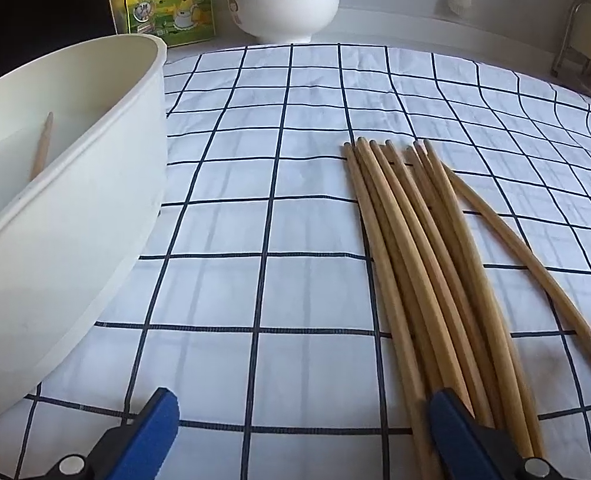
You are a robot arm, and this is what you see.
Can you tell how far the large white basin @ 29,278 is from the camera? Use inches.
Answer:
roughly 3.4 in
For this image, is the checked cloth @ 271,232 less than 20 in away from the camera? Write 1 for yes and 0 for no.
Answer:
1
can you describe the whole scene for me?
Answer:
a table is covered with a white cloth patterned with dark grid lines. several thin wooden sticks lie on the right, and a large white container stands on the left with a stick poking up inside it. in the background there's part of another white object and something green and yellow, and the dark blue tips of a gripper show at the bottom.
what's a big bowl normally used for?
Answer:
it's normally used for holding or mixing things, like food.
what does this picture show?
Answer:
a bunch of thin wooden sticks lying on a white cloth with dark grid lines, next to a big white bowl-like container and with two gripper fingertips at the bottom edge.
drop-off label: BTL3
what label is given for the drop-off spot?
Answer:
BTL3
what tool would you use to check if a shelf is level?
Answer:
a spirit level
